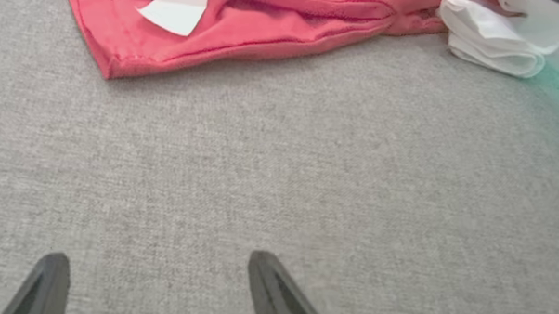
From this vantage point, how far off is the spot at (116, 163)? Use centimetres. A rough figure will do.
14 cm.
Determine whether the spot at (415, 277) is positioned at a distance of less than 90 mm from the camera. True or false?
False.
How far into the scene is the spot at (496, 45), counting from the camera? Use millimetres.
280 mm.
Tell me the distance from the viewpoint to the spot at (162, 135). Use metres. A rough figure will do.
0.16 m.
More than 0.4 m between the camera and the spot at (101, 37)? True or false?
False.
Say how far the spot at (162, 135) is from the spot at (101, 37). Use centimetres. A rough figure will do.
5 cm.
